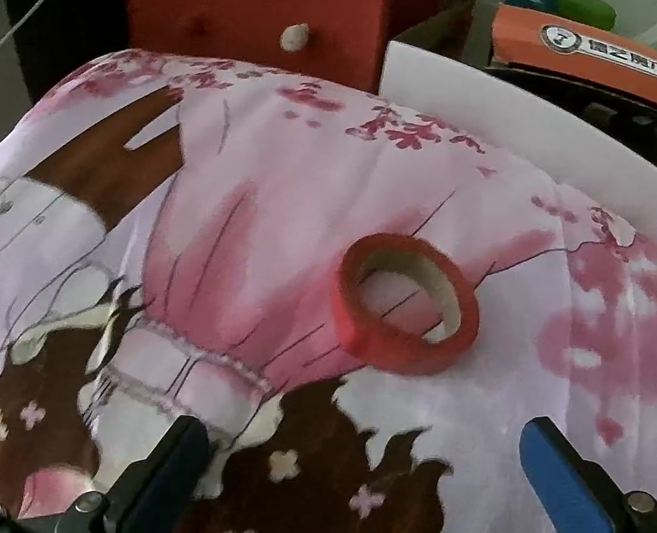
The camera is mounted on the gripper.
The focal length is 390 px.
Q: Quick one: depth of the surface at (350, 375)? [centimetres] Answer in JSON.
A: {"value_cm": 13.2}
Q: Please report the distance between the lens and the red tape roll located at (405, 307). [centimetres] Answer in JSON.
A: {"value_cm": 14.9}
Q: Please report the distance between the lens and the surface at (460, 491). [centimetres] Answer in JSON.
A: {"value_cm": 10.8}
